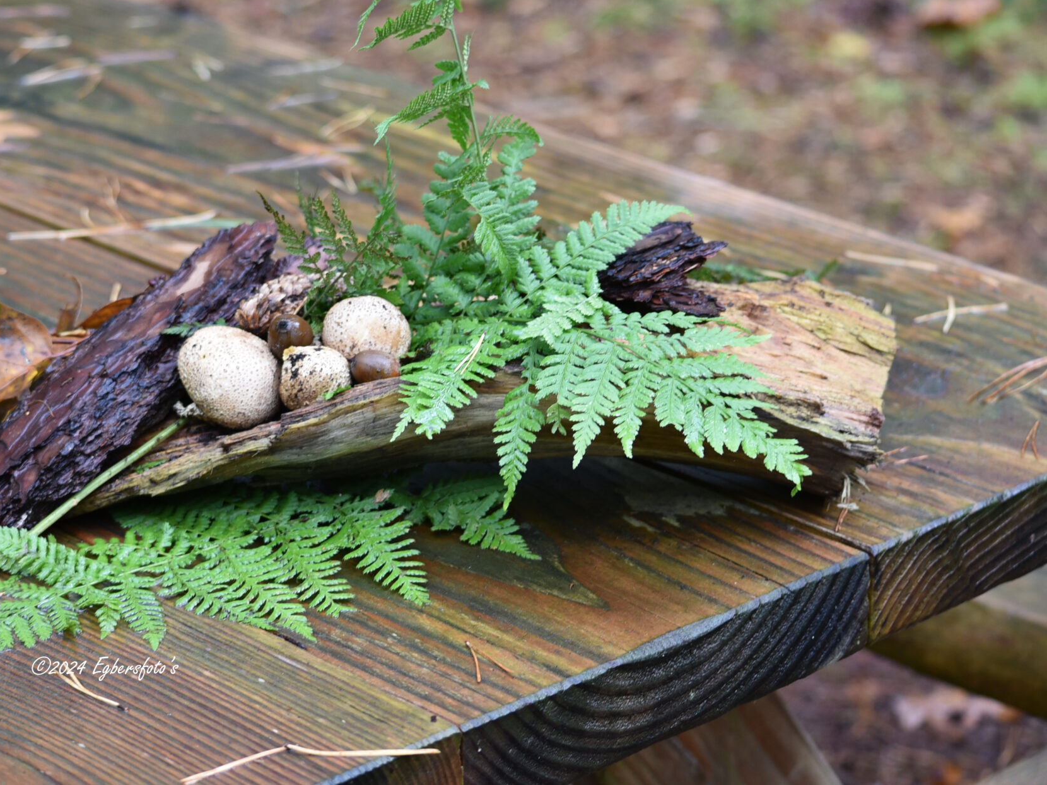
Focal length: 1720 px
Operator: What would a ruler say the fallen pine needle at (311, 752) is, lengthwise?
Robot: around 0.095 meters
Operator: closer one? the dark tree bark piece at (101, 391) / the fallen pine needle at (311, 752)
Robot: the fallen pine needle
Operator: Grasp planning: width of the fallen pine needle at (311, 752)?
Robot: around 0.002 meters
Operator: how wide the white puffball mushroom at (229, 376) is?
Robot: around 0.050 meters
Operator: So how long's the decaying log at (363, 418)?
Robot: around 0.355 meters
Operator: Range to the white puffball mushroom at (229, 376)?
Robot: around 0.739 meters
